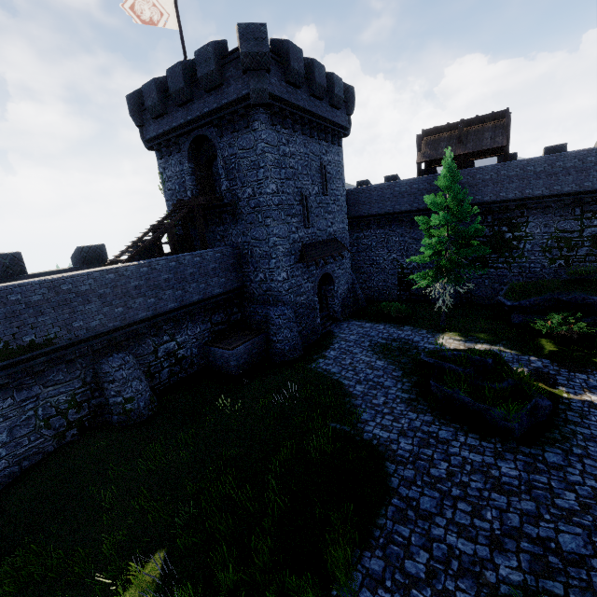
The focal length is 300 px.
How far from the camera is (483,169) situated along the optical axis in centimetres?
2186

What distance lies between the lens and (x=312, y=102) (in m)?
18.5

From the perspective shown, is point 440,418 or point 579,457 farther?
point 440,418

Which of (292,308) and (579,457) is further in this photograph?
(292,308)

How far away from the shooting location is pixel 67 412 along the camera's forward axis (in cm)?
1209

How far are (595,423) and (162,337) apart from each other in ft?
58.4

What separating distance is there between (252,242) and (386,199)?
14323 mm

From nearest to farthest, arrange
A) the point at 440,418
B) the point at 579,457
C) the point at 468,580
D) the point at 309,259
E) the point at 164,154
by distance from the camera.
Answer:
the point at 468,580 < the point at 579,457 < the point at 440,418 < the point at 309,259 < the point at 164,154

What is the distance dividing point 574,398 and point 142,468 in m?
16.1

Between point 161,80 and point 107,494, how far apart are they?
69.9 feet

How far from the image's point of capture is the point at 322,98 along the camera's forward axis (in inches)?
742

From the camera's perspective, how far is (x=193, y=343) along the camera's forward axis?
16.9 meters

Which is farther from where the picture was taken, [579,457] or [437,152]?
[437,152]

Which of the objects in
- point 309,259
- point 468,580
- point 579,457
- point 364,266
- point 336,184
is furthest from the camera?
point 364,266

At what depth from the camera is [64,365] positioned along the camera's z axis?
11930 millimetres

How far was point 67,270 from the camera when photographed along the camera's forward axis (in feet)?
48.4

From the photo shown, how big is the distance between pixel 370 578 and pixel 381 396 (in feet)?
22.8

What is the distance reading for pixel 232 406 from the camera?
44.4ft

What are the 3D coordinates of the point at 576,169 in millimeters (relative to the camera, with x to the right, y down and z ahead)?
(17927, -8318, 19219)

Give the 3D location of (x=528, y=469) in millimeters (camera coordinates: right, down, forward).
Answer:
(6283, 4677, 8156)

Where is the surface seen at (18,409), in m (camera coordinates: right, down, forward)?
(-10.17, 4.01, 10.83)

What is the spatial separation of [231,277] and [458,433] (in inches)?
549

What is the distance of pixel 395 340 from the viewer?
61.2 ft
